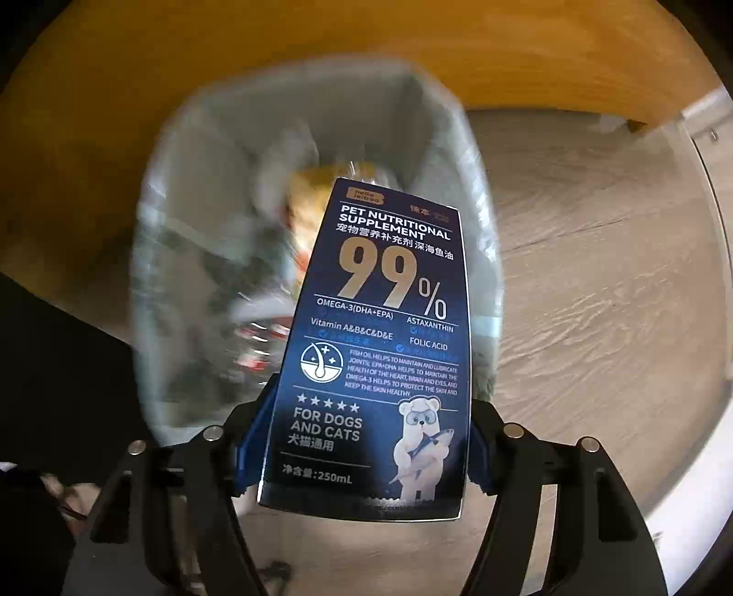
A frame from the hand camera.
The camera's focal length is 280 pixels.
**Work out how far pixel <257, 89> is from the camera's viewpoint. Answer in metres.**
0.139 m

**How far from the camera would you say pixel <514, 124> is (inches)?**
12.7 in

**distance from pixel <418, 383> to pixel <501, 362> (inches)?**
11.4 in

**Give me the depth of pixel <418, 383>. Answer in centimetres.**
8.7 cm

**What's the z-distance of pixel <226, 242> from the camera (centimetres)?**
21.1 cm

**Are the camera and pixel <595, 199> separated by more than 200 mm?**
yep

